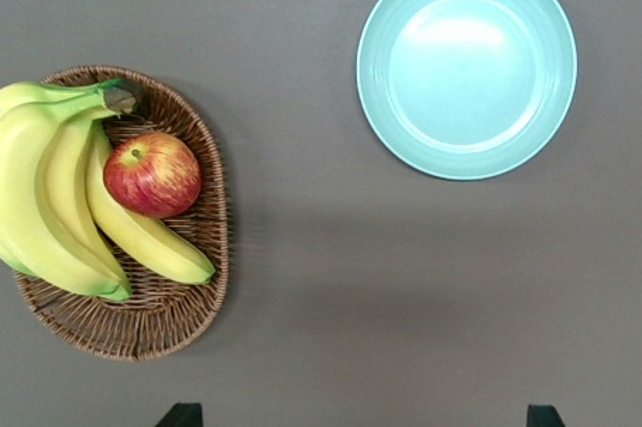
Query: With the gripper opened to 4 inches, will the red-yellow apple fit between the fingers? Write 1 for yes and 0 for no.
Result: 1
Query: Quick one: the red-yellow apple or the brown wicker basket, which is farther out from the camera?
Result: the brown wicker basket
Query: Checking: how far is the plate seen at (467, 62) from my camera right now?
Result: about 19.9 inches
